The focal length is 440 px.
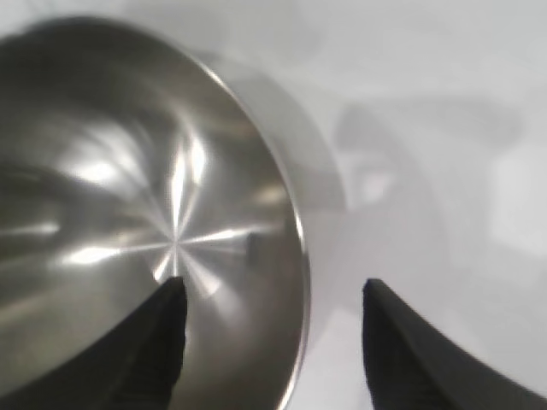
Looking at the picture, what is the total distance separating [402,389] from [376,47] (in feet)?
0.68

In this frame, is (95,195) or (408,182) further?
(95,195)

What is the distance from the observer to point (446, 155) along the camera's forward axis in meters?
0.24

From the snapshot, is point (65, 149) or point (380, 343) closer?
point (380, 343)

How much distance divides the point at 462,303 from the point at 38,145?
26.5cm

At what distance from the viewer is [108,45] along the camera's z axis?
0.24 meters

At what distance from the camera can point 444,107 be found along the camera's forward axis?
244 mm

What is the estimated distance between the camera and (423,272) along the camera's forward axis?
0.25 m

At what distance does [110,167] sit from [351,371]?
20.0cm

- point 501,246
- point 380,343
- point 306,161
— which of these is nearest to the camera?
point 380,343

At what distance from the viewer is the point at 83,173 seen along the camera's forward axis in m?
0.28

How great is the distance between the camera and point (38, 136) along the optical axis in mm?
265

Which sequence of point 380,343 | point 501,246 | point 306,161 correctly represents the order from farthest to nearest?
point 306,161 > point 501,246 > point 380,343

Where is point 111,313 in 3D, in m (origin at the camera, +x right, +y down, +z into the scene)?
(-0.111, 0.079, 0.297)

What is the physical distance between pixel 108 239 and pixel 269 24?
0.18 metres

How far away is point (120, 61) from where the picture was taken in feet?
0.80

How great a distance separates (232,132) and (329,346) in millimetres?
145

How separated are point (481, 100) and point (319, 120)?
90 millimetres

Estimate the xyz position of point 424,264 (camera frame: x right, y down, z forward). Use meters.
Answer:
(0.085, 0.039, 0.253)

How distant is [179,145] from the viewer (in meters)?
0.28

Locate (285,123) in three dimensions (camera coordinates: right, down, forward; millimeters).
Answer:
(6, -46, 275)

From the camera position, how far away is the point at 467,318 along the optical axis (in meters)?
0.25

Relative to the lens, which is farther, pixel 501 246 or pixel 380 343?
pixel 501 246
